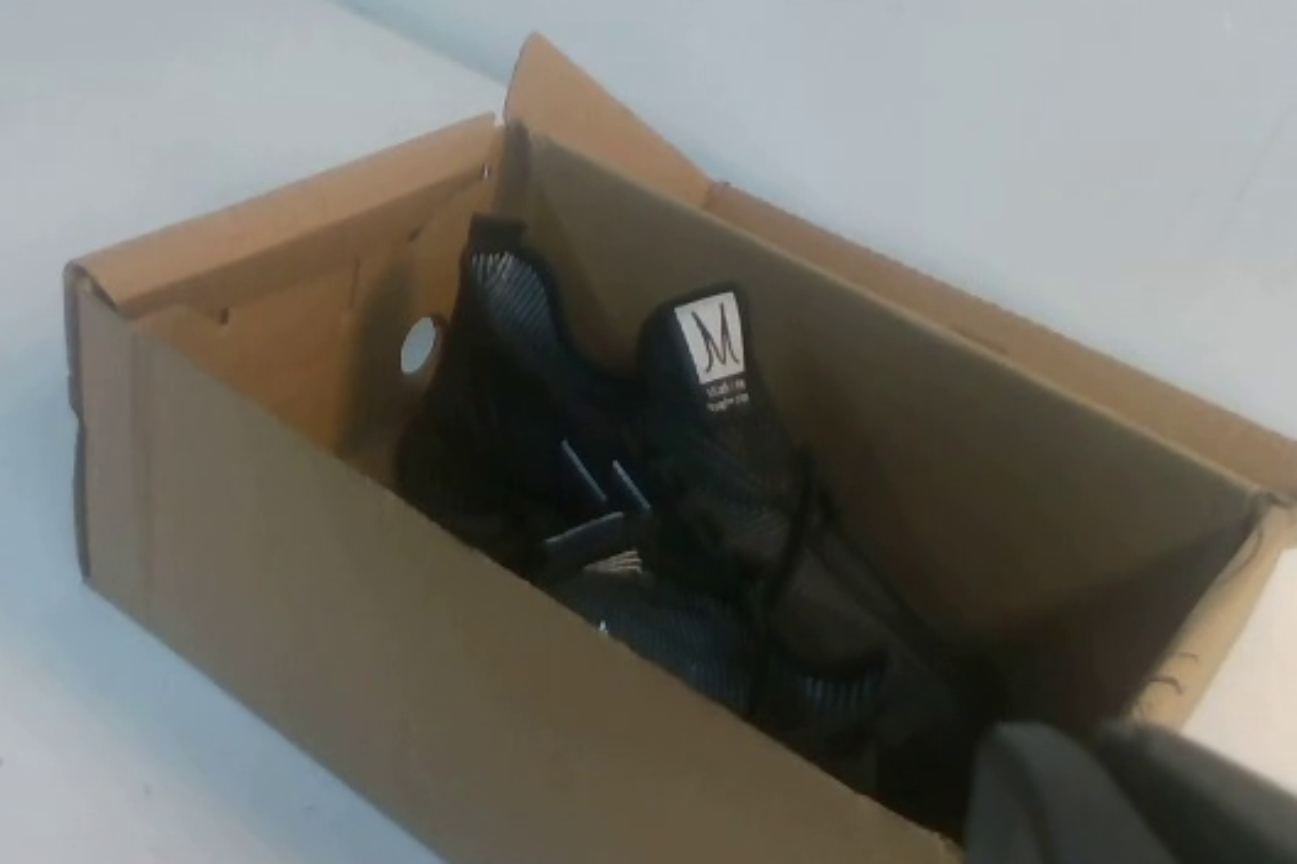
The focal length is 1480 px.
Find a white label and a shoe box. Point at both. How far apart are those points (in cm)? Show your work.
White label: at (712, 323), depth ≈ 49.8 cm
Shoe box: at (1084, 523), depth ≈ 50.2 cm
Difference in the image plane ≈ 14.2 cm
Depth difference = 50.2 − 49.8 = 0.4 cm
Straight-line distance = √(difference in the image plane² + depth difference²) = √(14.2² + 0.4²) = 14.2 cm
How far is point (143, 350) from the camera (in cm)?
44.3
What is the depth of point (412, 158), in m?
0.55
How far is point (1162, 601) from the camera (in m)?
0.49
